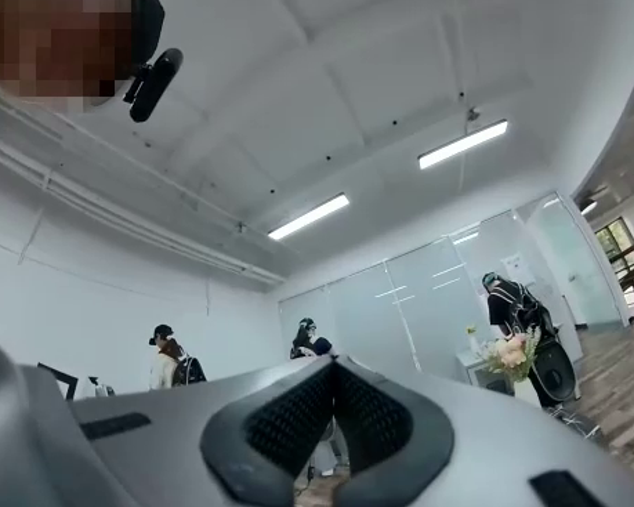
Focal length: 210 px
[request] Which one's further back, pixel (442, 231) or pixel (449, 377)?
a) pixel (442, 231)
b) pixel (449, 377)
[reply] a
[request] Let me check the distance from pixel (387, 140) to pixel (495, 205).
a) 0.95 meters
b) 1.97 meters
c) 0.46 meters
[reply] b
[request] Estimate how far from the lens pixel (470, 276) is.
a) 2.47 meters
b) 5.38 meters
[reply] a
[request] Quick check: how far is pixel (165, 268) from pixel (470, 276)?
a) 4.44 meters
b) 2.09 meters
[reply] a
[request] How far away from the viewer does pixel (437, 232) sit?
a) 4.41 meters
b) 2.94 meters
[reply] b
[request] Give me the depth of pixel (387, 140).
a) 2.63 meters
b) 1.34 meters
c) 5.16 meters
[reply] a
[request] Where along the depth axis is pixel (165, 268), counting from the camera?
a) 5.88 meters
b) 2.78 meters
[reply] b
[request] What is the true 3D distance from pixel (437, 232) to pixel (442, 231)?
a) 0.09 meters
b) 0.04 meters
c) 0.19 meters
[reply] a
